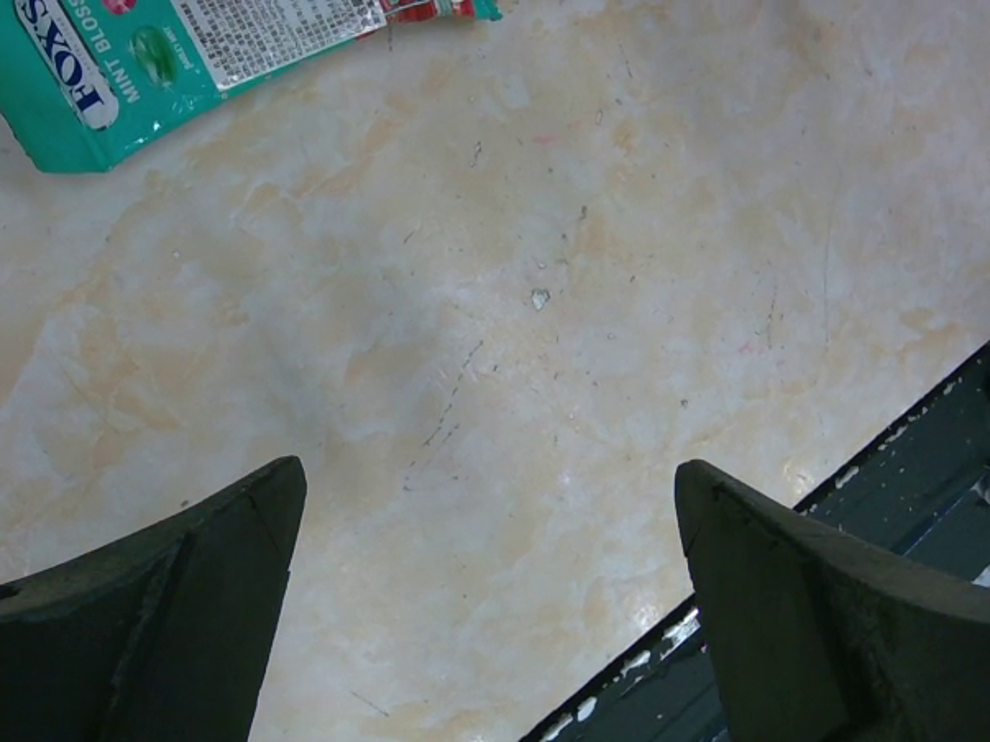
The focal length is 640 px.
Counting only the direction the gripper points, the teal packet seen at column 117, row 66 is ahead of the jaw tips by 11.4 cm.
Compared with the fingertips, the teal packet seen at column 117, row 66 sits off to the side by 11.2 cm left.
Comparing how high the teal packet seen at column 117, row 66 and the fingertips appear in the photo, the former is higher.
